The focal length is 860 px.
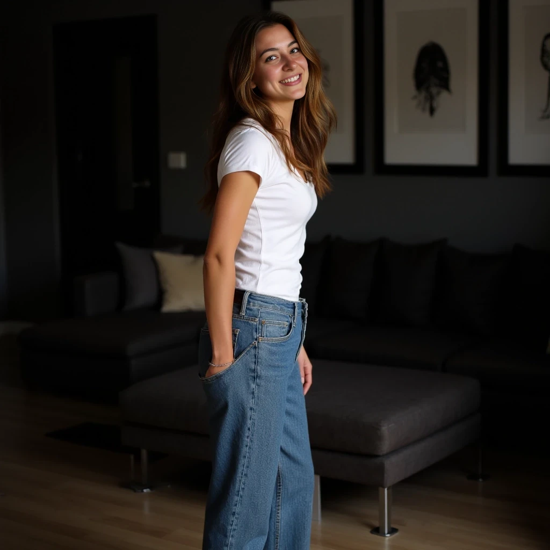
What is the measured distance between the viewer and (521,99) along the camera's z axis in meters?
4.71

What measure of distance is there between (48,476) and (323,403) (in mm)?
1371

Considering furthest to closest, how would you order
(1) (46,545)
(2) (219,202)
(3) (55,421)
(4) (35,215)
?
1. (4) (35,215)
2. (3) (55,421)
3. (1) (46,545)
4. (2) (219,202)

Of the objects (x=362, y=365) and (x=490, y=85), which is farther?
(x=490, y=85)

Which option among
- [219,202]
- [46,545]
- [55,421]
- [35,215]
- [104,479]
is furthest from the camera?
[35,215]

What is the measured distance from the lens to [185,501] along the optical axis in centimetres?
344

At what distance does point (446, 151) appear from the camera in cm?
501

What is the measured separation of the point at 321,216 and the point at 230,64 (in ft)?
11.7

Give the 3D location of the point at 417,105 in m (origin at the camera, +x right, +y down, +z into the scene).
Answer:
(0.83, -1.00, 5.05)

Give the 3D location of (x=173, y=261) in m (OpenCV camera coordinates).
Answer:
(-0.63, -0.08, 5.34)

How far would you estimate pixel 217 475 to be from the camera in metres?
1.99

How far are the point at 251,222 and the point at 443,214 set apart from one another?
3.36 m

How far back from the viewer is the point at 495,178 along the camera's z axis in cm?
490

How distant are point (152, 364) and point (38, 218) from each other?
2.37 meters

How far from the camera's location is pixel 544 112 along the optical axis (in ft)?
15.3

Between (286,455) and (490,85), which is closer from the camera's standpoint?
(286,455)

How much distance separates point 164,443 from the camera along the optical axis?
11.2ft

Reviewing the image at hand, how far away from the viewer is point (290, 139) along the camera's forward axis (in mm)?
2010

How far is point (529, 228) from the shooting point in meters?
4.84

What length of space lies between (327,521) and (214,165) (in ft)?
5.61

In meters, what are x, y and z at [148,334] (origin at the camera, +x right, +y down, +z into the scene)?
(-0.70, 0.33, 4.75)

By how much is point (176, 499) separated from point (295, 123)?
1.91 metres
